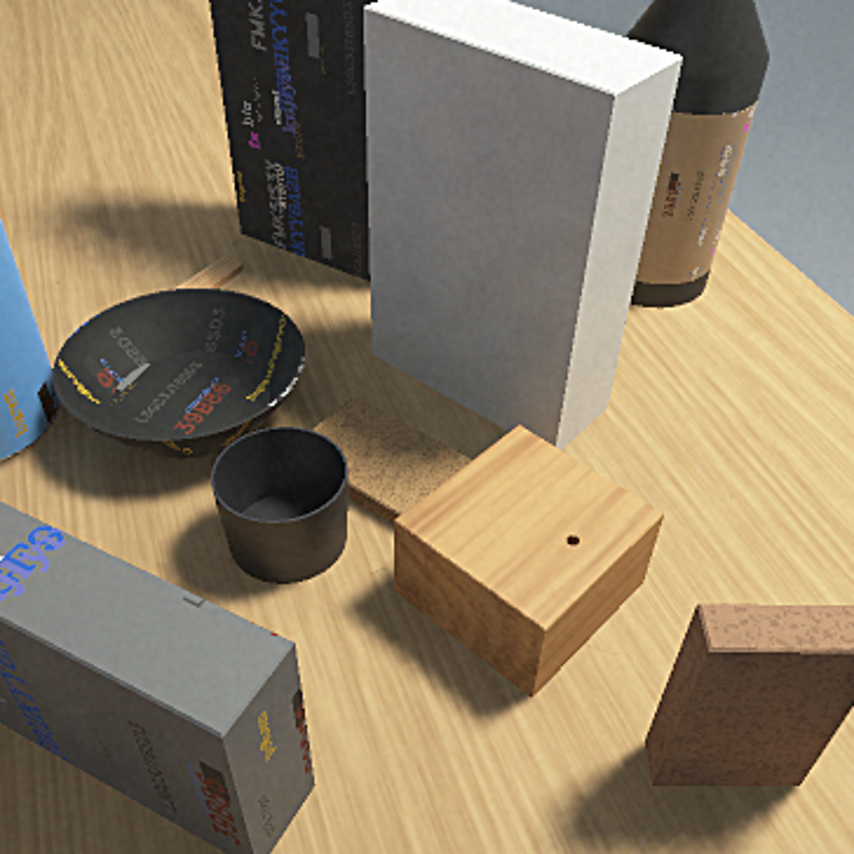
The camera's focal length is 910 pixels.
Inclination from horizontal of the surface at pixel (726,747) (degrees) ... 90 degrees
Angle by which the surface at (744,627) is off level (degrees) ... 0 degrees
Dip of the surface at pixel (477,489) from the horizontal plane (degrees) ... 0 degrees
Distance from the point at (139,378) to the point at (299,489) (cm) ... 10.3cm
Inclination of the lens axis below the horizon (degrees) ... 42 degrees
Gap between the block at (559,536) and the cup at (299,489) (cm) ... 2.5cm
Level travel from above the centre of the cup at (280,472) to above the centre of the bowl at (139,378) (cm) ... 9.1cm
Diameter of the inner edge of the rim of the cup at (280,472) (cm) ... 4.8cm
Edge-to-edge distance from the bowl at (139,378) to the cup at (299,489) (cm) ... 1.4cm
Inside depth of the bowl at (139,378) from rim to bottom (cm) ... 2.4cm
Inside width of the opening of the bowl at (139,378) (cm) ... 10.2cm
